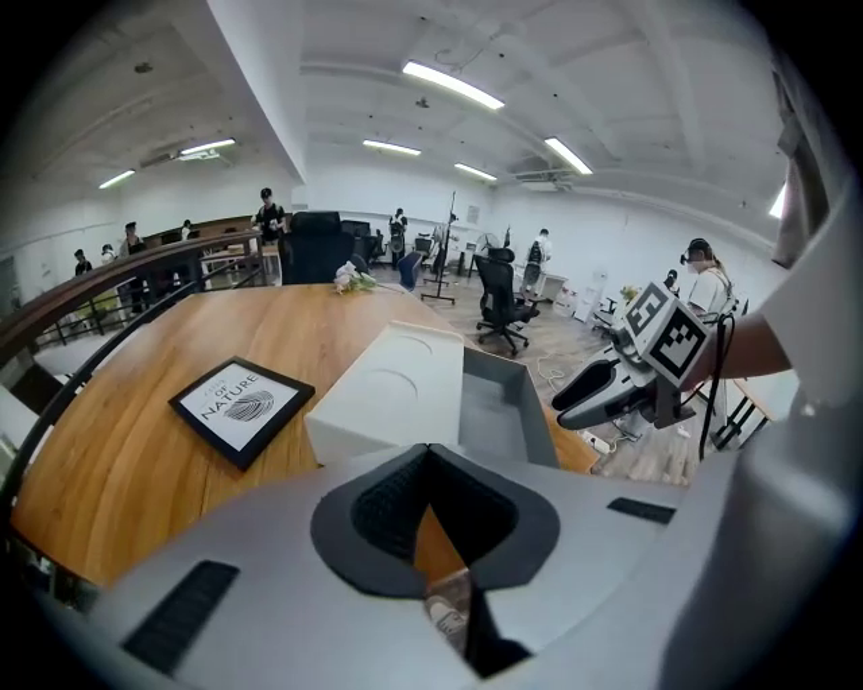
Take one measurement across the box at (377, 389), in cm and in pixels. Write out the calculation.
Physical size ~ 16.9 cm
Opposite edges: (322, 398), (461, 377)
Size in the image = sqrt((461 - 322)**2 + (398 - 377)**2) = 141 px
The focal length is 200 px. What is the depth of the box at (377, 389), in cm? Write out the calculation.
Depth = focal length * physical size / size in the image = 200 * 16.9 / 141 = 24.0 cm
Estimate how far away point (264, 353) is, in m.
0.356
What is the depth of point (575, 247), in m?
3.594
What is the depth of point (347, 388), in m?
0.215
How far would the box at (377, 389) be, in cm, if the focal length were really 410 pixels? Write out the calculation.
Depth = focal length * physical size / size in the image = 410 * 16.9 / 141 = 49.1 cm
